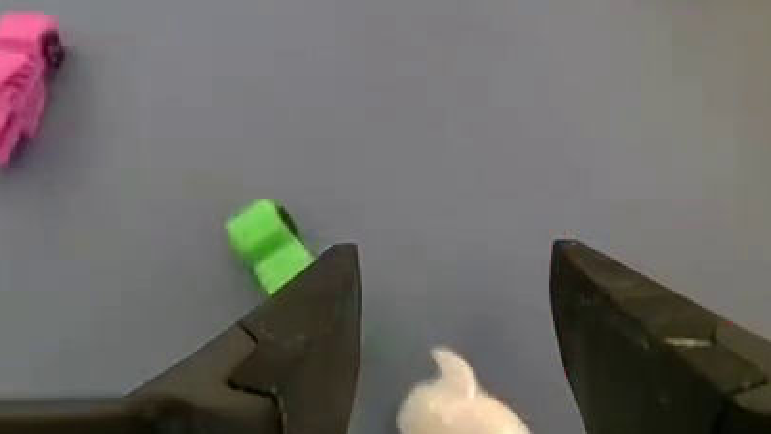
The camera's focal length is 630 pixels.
Tell me the horizontal and vertical moves to align the end effector with the white trinket at column 467, row 433.
=> 0 centimeters to the right, 3 centimeters down
Is the green trinket at column 268, row 245 on the gripper's right or left side?
=> left
